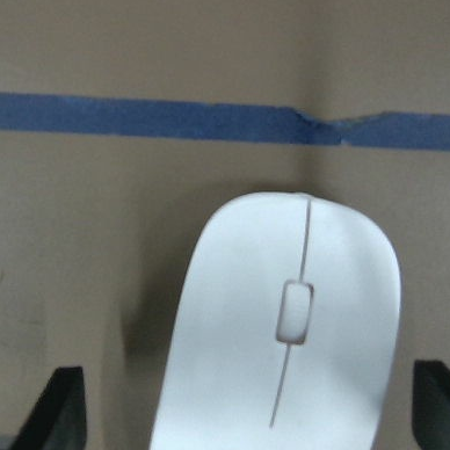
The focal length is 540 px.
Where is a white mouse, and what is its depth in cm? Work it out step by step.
Location: (287, 325)
Edges: (176, 316), (391, 360)
Size in the image = √((391 − 176)² + (360 − 316)²) = 219 px
Actual size ≈ 5.6 cm
Depth = focal length × actual size / size in the image = 540 × 5.6 / 219 = 13.8 cm
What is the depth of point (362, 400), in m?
0.138
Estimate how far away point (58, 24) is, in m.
0.138
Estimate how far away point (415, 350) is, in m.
0.161
